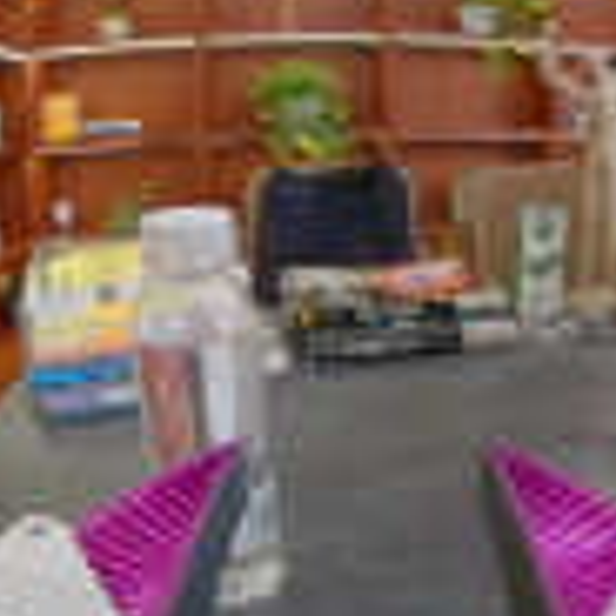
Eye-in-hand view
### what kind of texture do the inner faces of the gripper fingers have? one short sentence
they have rows of raised ridges.

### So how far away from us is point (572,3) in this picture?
I'd estimate 2.41 meters.

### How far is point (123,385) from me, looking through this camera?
Looks like 0.49 meters.

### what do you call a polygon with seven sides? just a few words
a heptagon

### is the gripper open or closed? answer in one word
open

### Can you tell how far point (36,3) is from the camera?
2.22 meters from the camera.

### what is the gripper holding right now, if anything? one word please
nothing

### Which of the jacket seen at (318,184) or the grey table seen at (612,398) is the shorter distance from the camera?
That would be the grey table.

